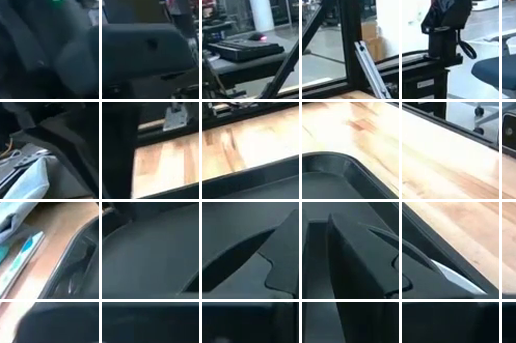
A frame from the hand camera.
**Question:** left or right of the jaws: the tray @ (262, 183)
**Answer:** left

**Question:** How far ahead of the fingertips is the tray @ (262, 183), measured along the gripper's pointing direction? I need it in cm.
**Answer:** 33.2 cm

